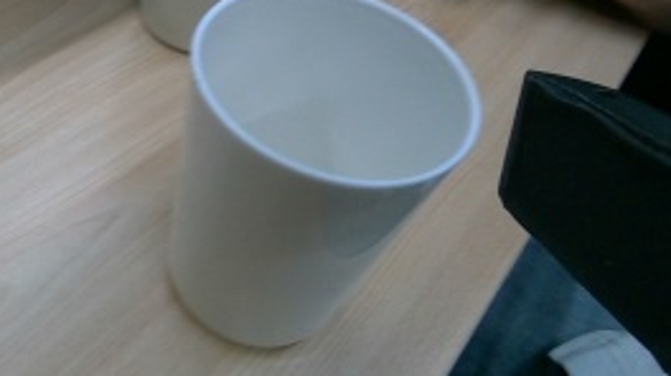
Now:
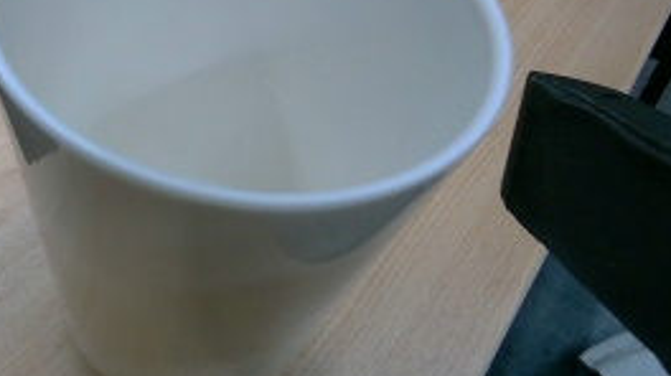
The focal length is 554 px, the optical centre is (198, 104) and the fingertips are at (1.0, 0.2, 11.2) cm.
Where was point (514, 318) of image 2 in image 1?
[492, 303]
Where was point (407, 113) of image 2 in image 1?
[419, 143]
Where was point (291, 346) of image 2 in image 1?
[330, 308]
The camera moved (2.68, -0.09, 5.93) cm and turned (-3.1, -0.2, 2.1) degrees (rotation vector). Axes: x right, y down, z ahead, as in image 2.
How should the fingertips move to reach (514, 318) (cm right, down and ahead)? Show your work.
Match in image 1: (492, 303)
Lens distortion: small
Without the rotation = (492, 303) rotated by (3.1, 0.2, -2.1) degrees = (496, 259)
Disparity in y = 259 - 318 = -59 px
Pixels from centre = 259 - 104 = 155 px
Depth = (focal length × move down - pixels from centre × move ahead) / disparity = (554 × (-0.09) - 155 × 5.93) / (-59) = (-49.86 - 919.15) / (-59) = -969.01 / (-59) = 16.4 cm
Right of the camera ≈ 9.5 cm
Down from the camera ≈ 6.4 cm
From the fingertips = (right, down, depth) - fingertips = (9.5, 6.4, 16.4) - (1.0, 0.2, 11.2) = (8.5, 6.2, 5.2) cm
Between the fingers? no
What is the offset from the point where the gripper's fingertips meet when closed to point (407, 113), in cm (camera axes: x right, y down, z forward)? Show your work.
Match in image 1: (419, 143)
Lens distortion: small
Without the rotation = (419, 143) rotated by (3.1, 0.2, -2.1) degrees = (422, 105)
Disparity in x = 422 - 407 = 15 px
Pixels from centre = 422 - 198 = 224 px
Depth = (focal length × move right - pixels from centre × move ahead) / disparity = (554 × 2.68 - 224 × 5.93) / 15 = (1484.72 - 1328.32) / 15 = 156.4 / 15 = 10.4 cm
Right of the camera = (x - centre x) × depth / focal length = (407 - 198) × 10.4 / 554 = 3.9 cm
Down from the camera = (y - centre y) × depth / focal length = (113 - 104) × 10.4 / 554 = 0.2 cm
From the fingertips = (right, down, depth) - fingertips = (3.9, 0.2, 10.4) - (1.0, 0.2, 11.2) = (2.9, 0.0, -0.8) cm
Between the fingers? maybe
